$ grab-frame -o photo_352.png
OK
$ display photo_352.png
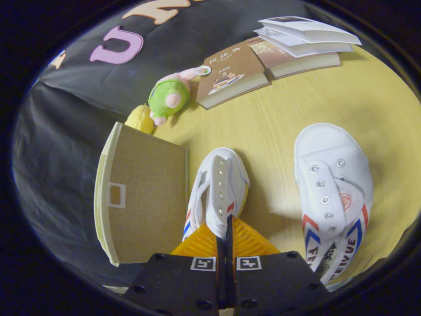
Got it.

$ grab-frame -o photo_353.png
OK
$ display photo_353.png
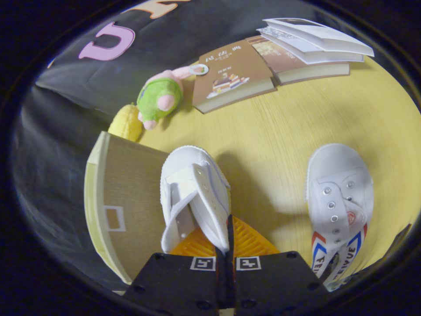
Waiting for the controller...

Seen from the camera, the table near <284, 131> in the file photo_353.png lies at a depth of 197 mm.
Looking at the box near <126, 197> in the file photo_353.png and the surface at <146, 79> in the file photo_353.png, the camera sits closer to the box near <126, 197> in the file photo_353.png.
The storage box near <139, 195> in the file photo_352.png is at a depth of 204 mm.
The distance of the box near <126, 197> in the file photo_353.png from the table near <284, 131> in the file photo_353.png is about 258 mm.
